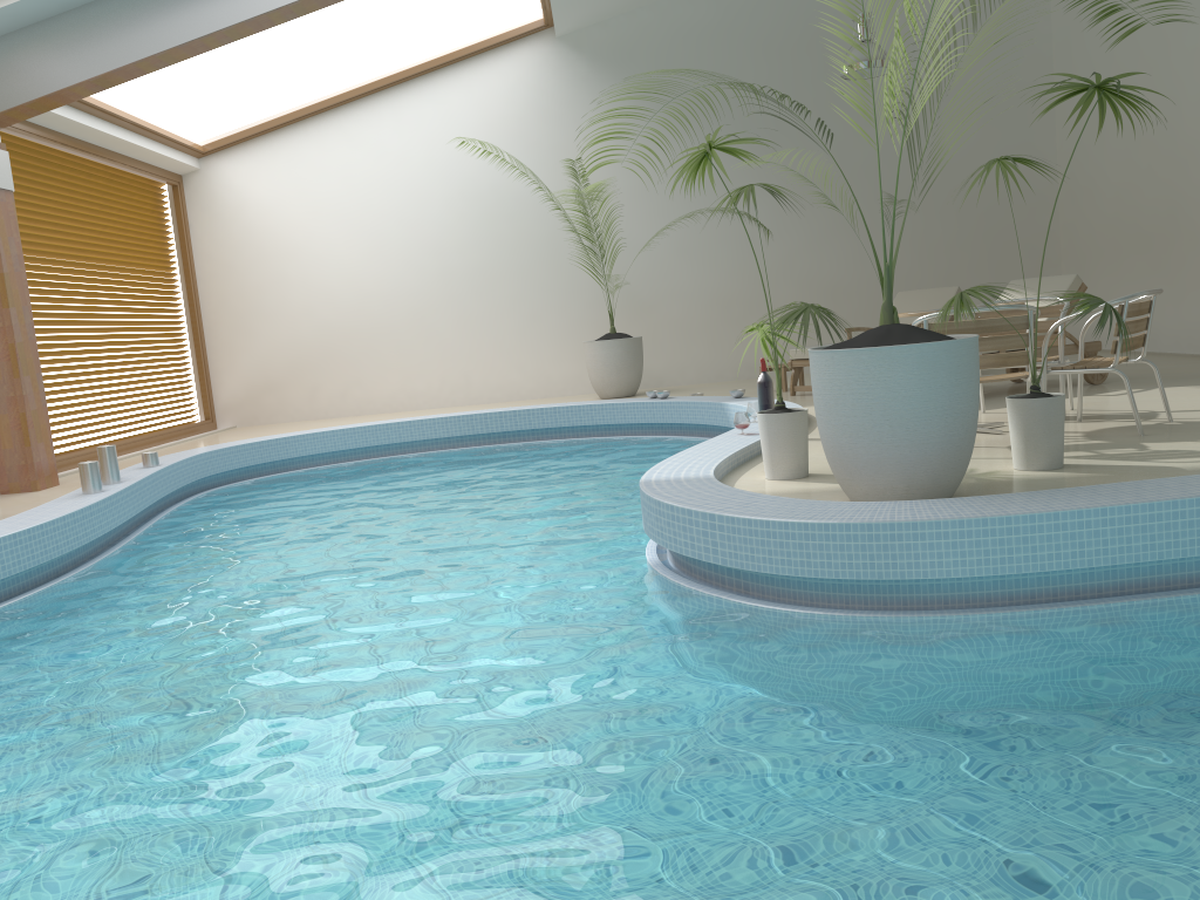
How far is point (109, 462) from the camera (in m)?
6.846
